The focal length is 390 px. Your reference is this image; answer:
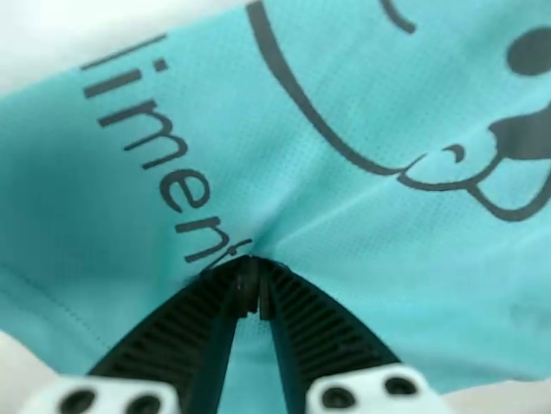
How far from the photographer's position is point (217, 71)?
0.322 ft

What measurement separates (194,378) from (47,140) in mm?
73

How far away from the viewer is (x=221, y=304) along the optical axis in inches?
4.21

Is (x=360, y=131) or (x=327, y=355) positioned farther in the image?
(x=360, y=131)

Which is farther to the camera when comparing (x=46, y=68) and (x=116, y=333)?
(x=116, y=333)

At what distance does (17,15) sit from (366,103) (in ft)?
0.296

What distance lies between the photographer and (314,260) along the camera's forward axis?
133 mm

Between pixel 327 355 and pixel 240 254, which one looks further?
pixel 240 254

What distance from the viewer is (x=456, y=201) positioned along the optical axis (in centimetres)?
12.3

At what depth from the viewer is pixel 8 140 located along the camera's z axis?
0.103 meters

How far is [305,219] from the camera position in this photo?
12.4cm

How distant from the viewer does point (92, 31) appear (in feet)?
0.324

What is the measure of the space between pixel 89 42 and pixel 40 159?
3.4cm

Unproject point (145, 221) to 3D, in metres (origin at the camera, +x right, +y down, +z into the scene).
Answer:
(-0.040, 0.005, 0.120)

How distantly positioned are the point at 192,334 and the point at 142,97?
0.197 ft

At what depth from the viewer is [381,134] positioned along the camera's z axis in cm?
10.9

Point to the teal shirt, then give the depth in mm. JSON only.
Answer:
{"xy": [363, 128], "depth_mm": 108}

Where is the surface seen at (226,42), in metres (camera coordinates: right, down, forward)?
(-0.012, -0.040, 0.094)
